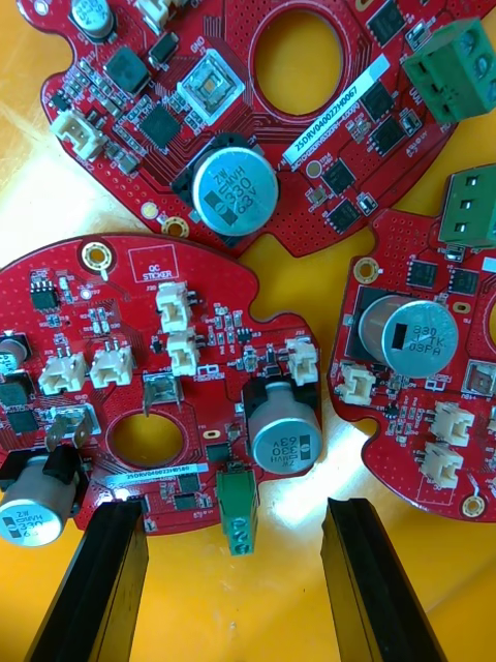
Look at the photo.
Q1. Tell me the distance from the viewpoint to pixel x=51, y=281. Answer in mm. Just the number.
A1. 86

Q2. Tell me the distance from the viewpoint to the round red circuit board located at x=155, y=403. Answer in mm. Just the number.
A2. 102

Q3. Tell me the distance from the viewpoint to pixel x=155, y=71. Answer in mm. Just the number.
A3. 79

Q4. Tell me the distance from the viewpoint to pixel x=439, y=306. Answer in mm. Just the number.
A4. 81

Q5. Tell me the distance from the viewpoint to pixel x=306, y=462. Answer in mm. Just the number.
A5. 91

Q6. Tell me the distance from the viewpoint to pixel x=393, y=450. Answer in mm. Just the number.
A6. 105

